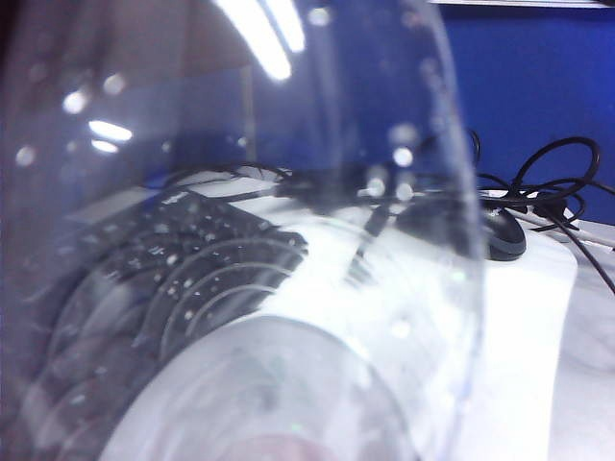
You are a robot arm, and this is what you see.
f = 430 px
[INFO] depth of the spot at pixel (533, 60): 19.7 in
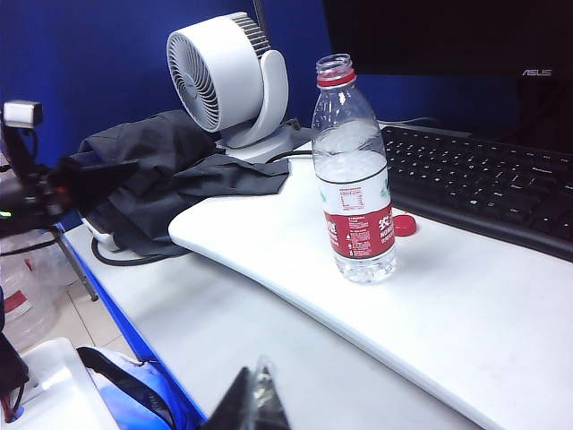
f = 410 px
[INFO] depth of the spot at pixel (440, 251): 17.5 in
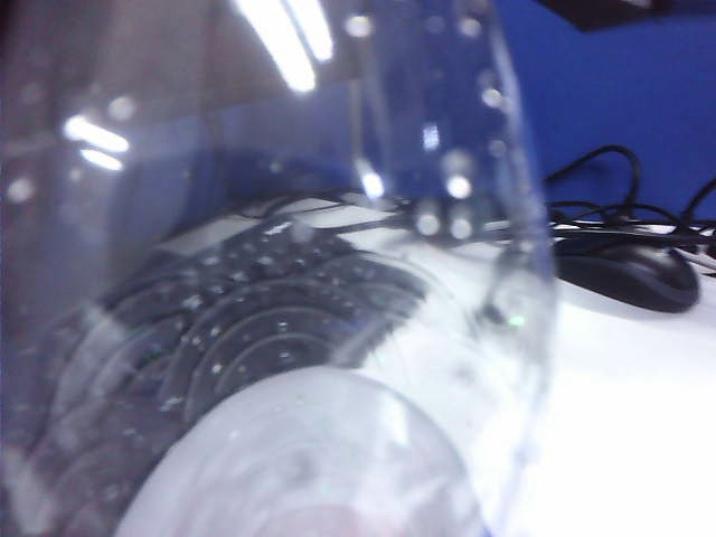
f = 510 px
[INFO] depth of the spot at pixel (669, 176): 20.6 in
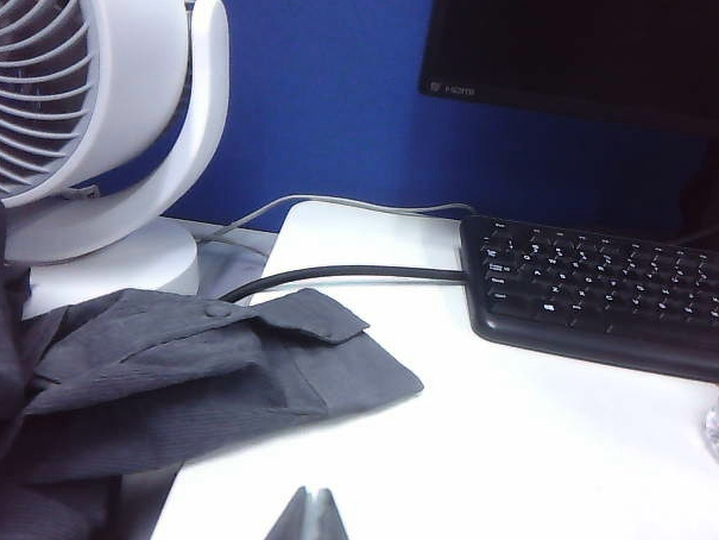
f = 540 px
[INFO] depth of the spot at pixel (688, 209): 18.9 in
